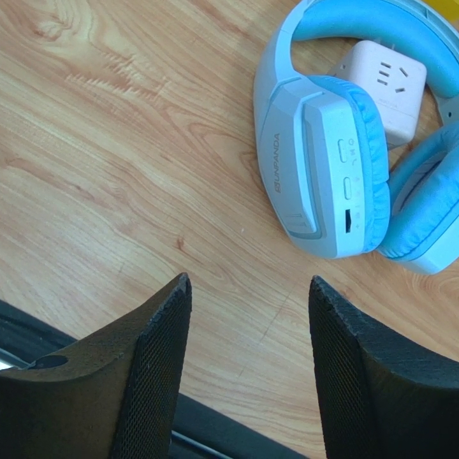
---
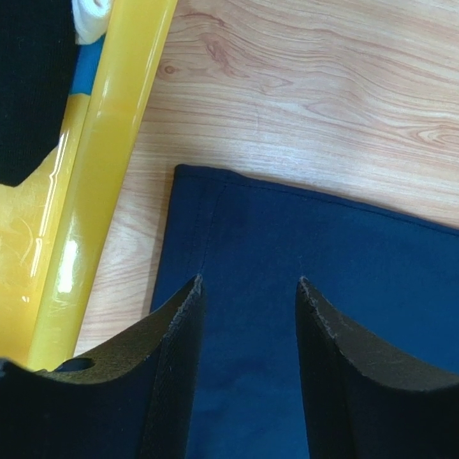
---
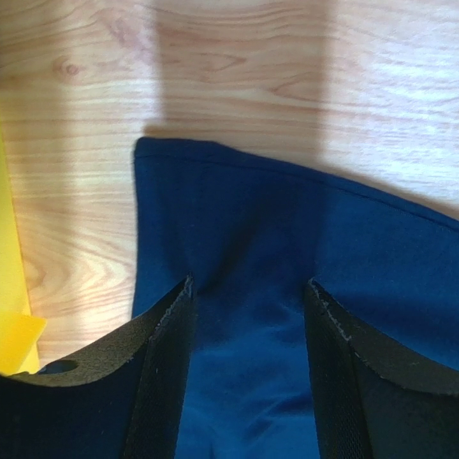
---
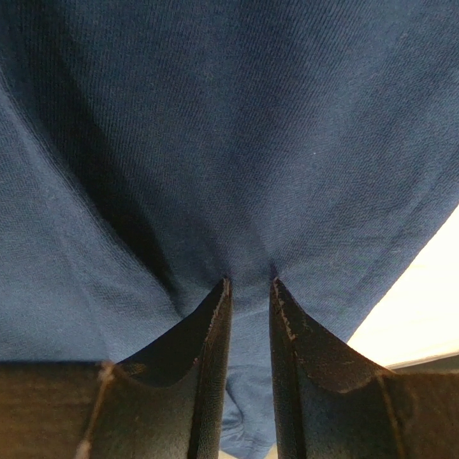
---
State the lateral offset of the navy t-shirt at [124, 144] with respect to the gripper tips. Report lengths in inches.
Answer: The side offset from the fingertips to the navy t-shirt at [124, 144] works out to 1.2 inches left.
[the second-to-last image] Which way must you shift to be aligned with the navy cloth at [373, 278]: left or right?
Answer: The lateral correction needed for the navy cloth at [373, 278] is to the right.
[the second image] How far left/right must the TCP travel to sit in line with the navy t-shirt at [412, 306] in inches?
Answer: The left-right offset of the navy t-shirt at [412, 306] with respect to the end effector is 3.5 inches right.
